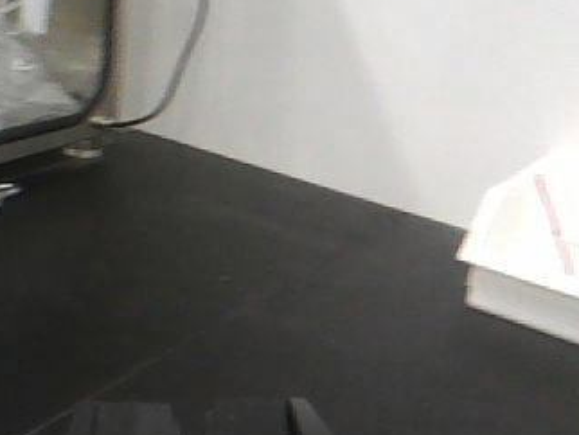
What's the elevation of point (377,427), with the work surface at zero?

0.0 cm.

